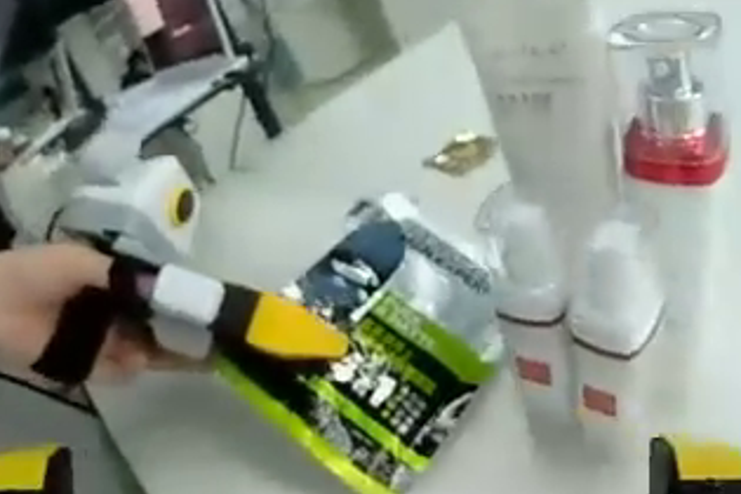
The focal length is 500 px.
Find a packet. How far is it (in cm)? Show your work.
Pixel: (401, 288)
Edge pixels: (301, 276), (461, 411)
Size in the image = sqrt((461 - 301)**2 + (411 - 276)**2) = 209 px
Real size ~ 11.1 cm
Depth = focal length * real size / size in the image = 500 * 11.1 / 209 = 26.6 cm
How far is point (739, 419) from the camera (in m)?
0.17
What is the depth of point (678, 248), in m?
0.15
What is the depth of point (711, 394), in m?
0.18
